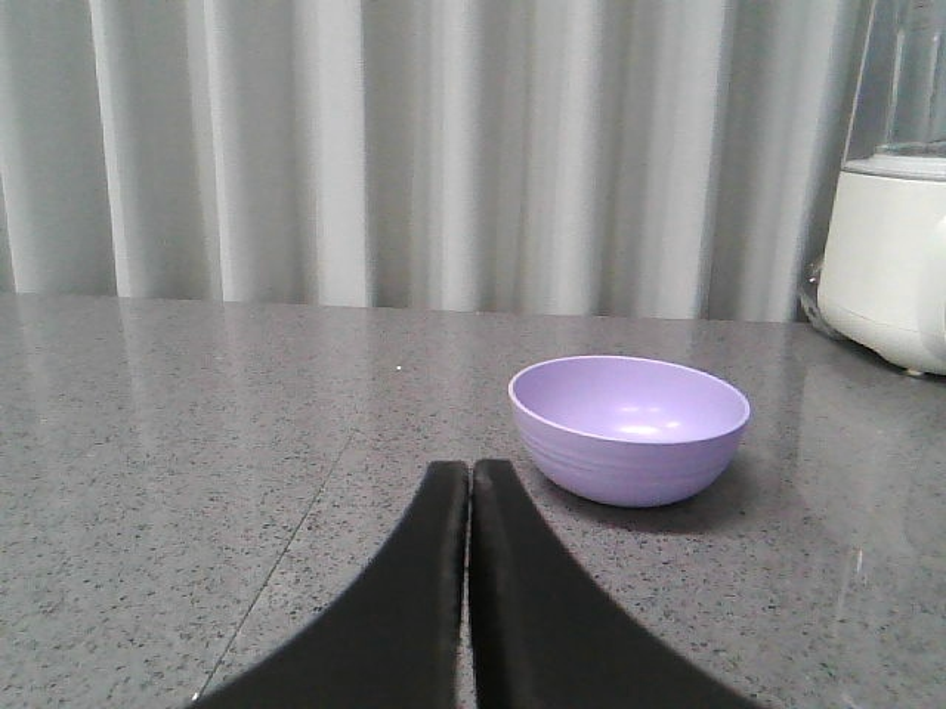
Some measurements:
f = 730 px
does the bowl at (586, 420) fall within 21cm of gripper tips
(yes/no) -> No.
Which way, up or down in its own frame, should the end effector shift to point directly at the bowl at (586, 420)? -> Down.
